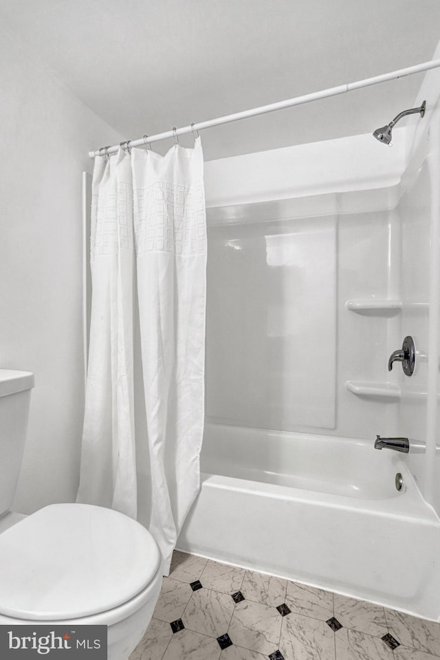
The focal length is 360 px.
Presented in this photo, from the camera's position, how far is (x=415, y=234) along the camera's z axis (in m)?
1.59

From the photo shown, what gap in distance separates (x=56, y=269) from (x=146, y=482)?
108 cm

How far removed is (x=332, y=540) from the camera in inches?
54.5

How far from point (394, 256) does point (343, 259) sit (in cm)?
28

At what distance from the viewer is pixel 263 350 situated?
2346 mm

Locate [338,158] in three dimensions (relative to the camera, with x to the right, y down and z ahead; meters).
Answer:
(0.63, -0.91, 1.89)

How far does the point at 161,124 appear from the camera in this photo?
6.29 feet

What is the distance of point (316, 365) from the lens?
2.20 metres

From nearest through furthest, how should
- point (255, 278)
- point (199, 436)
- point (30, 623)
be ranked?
point (30, 623), point (199, 436), point (255, 278)

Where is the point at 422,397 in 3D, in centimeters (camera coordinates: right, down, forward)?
(83, 28, 145)

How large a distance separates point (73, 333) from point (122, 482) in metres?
0.73

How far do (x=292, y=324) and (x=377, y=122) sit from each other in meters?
1.16

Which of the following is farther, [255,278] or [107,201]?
[255,278]

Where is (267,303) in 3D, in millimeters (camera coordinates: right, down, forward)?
(306, -172, 2316)

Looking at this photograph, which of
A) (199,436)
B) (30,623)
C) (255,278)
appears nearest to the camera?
(30,623)

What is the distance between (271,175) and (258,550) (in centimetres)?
187

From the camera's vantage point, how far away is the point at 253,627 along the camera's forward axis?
4.14 feet

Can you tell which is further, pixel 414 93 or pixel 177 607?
pixel 414 93

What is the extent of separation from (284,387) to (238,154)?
1482mm

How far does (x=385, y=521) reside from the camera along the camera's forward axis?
1.31 metres

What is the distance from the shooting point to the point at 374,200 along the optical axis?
76.6 inches

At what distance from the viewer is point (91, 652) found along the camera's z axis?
2.50ft

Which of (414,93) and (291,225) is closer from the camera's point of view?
(414,93)
